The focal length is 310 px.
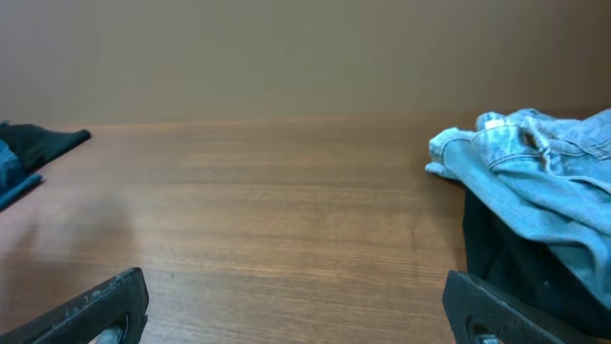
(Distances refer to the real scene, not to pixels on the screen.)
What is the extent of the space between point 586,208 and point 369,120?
0.38 metres

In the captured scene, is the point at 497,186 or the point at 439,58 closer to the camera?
the point at 497,186

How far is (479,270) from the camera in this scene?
0.919 ft

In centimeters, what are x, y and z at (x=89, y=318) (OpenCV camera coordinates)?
(-4.7, 3.3, 6.8)

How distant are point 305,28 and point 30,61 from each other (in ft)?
1.92

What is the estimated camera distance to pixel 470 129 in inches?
20.10

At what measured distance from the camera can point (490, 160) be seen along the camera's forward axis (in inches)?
12.23

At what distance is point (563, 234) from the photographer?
9.07 inches

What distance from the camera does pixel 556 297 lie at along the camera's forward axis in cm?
23.7

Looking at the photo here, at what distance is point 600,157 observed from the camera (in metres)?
0.28

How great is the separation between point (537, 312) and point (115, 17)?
0.70 metres

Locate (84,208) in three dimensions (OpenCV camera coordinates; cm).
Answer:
(-30.8, 5.3, 43.3)

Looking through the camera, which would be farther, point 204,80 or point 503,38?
point 204,80

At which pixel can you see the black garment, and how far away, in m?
(501, 258), 0.278 m

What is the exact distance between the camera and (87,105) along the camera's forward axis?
68.1 centimetres

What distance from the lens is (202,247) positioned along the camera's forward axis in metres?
0.35

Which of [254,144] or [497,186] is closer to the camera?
[497,186]

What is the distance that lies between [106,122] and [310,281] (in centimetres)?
64.7

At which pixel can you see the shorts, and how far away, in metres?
(544, 177), 0.265 metres
